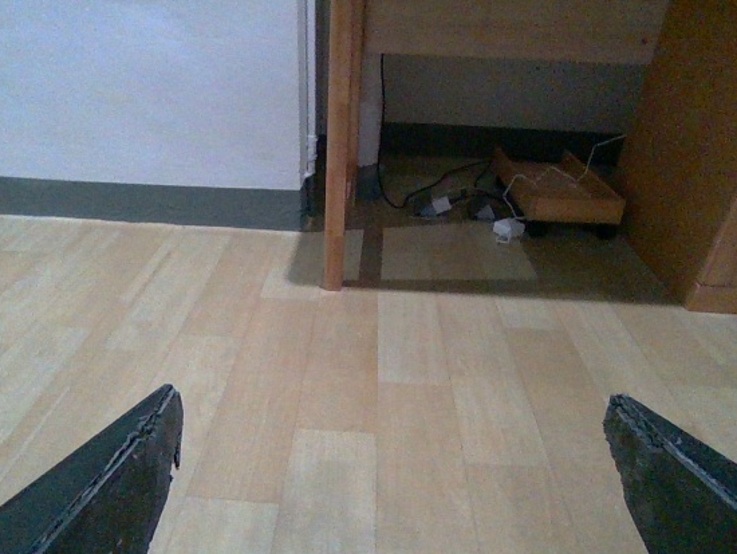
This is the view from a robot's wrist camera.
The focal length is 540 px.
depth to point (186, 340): 96 cm
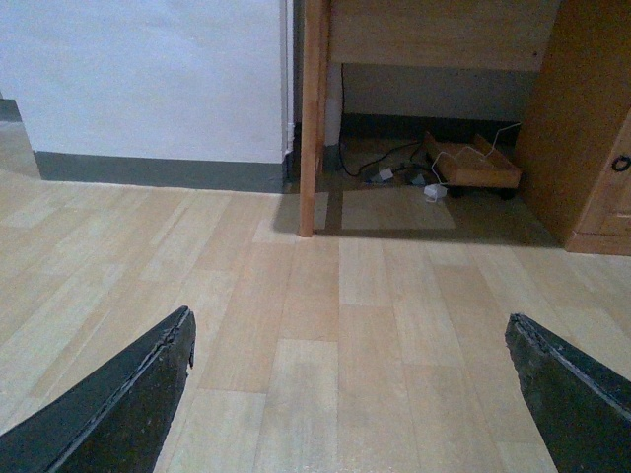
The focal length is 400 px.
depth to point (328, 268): 101 cm
